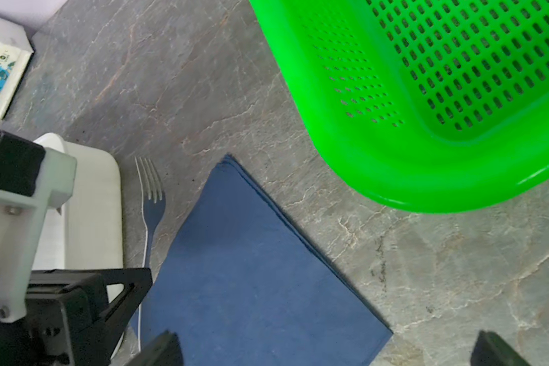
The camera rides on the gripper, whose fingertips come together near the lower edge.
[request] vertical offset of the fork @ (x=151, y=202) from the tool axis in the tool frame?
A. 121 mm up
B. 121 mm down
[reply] B
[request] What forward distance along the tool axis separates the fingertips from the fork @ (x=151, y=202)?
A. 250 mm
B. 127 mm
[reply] A
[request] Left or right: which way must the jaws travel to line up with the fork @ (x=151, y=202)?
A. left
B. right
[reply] A
